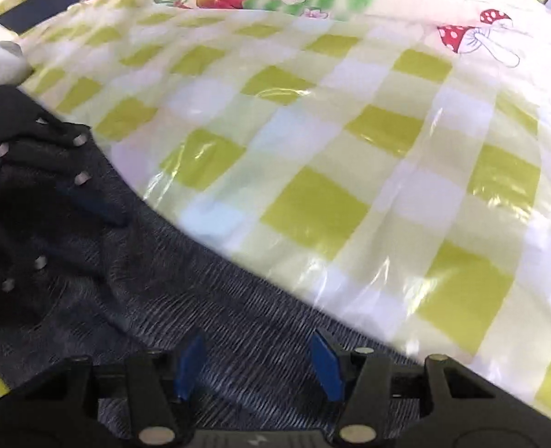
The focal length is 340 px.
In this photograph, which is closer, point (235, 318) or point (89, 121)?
point (235, 318)

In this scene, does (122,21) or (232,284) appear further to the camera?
(122,21)

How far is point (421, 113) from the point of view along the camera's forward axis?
0.909ft

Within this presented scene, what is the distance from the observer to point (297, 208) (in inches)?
9.03

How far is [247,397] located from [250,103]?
0.247 m

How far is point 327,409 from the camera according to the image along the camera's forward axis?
151 millimetres

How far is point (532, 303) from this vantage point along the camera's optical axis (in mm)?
169

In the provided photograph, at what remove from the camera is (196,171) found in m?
0.262

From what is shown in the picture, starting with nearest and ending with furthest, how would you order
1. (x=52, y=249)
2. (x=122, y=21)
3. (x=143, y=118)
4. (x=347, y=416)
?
(x=347, y=416) → (x=52, y=249) → (x=143, y=118) → (x=122, y=21)

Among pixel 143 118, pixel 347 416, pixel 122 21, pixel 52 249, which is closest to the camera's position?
pixel 347 416

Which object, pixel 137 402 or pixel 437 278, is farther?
pixel 437 278

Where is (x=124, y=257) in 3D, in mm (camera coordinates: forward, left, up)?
(225, 107, -23)

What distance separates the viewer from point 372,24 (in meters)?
0.381

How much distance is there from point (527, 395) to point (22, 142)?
0.356 metres

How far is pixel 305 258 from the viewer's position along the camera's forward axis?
20.7 cm

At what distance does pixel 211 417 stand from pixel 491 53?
0.492m

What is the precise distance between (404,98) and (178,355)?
293 mm

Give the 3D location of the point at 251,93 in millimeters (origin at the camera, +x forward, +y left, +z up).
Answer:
(310, 22, 125)

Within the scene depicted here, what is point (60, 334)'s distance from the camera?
19.3 centimetres

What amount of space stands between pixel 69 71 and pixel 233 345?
1.445 ft

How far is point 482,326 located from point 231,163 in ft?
0.694

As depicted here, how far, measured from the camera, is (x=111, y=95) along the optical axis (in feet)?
1.104

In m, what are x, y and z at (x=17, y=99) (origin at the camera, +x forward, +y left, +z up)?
(0.172, 0.173, 0.090)
